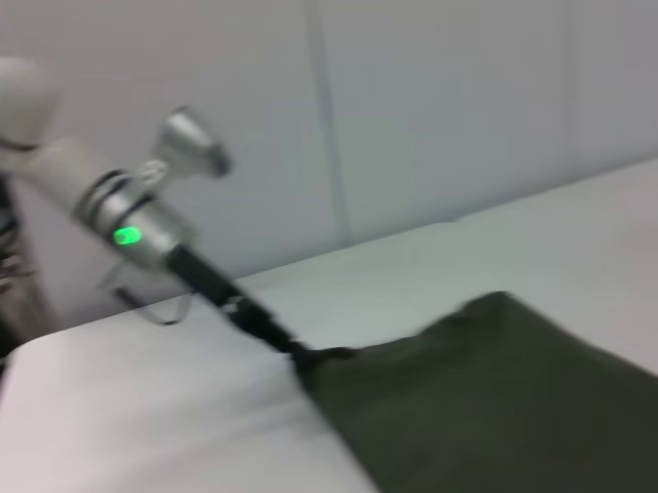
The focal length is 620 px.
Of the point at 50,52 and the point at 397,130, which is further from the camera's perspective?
the point at 397,130

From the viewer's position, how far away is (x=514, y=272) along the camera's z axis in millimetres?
694

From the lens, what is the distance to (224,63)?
0.772 meters

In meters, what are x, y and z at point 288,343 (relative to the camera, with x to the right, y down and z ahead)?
(-0.041, 0.083, 0.544)

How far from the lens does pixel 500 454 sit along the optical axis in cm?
41.8

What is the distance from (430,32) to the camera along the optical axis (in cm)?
83.3

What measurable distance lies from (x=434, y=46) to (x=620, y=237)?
0.345 meters

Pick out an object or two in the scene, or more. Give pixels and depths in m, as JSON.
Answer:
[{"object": "pale wall", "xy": [463, 123], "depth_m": 0.892}, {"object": "green light", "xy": [129, 234], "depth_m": 0.491}]

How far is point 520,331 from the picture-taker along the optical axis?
1.851 ft

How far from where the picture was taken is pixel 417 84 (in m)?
0.854

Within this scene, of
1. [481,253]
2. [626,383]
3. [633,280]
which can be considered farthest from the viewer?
[481,253]

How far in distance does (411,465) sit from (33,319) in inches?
69.18

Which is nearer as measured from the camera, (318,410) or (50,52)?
(318,410)

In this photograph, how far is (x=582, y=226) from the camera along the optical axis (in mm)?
790

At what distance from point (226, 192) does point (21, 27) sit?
0.297m

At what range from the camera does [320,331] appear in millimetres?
646

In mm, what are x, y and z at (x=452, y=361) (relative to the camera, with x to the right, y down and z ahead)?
(102, 97, 538)

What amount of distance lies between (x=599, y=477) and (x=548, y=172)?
2.138 feet
